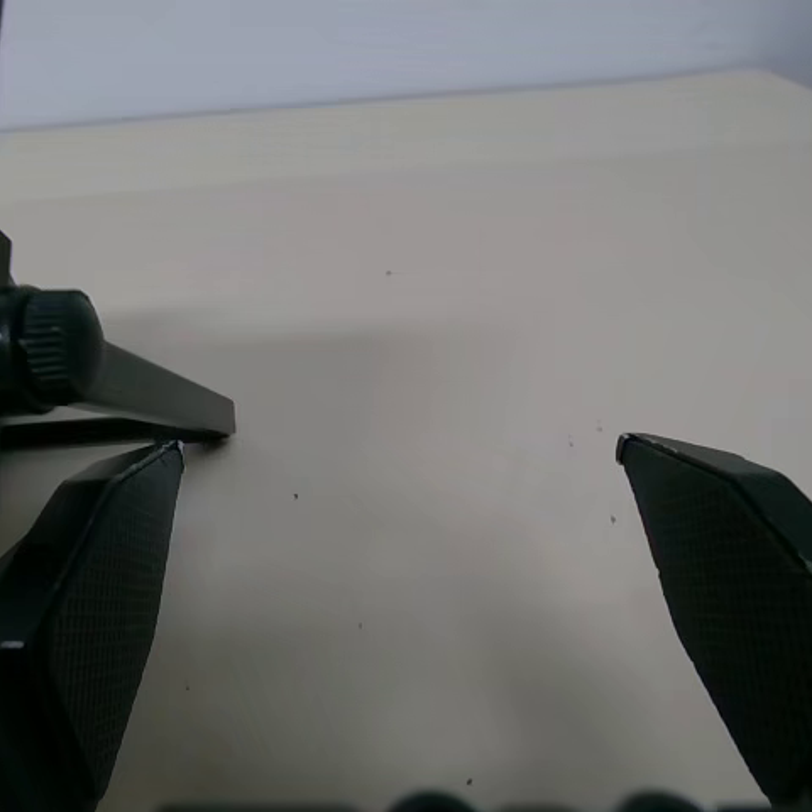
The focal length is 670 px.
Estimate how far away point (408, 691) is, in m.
0.126
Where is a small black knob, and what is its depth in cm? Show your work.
Position in the image: (61, 342)
Opposite edges: (60, 291), (60, 403)
Apparent size = 403 − 291 = 112 px
True size ≈ 1.4 cm
Depth = focal length × true size / apparent size = 670 × 1.4 / 112 = 8.4 cm
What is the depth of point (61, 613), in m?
0.061
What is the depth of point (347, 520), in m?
0.159
